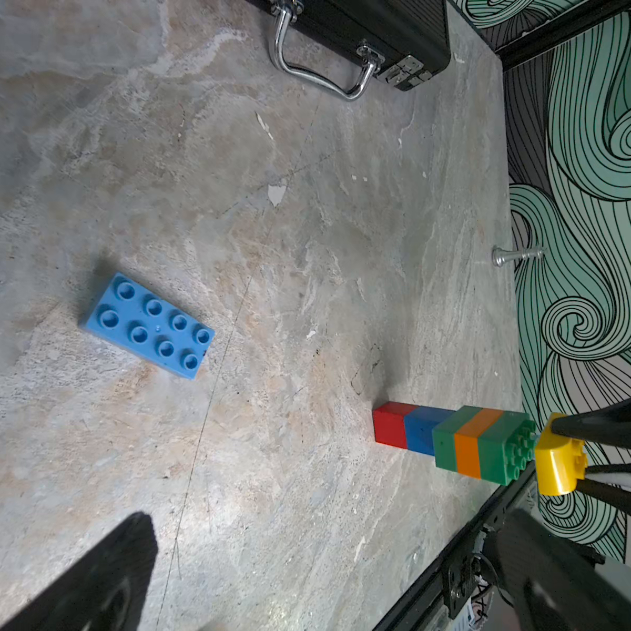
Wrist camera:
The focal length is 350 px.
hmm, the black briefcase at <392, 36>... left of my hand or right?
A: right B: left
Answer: A: right
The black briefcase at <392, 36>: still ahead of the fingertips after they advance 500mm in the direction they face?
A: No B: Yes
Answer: A: No
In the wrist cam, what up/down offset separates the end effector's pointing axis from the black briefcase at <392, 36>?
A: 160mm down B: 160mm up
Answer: B: 160mm up
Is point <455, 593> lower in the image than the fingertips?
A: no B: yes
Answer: B: yes
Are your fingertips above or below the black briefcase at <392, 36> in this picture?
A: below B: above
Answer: A: below
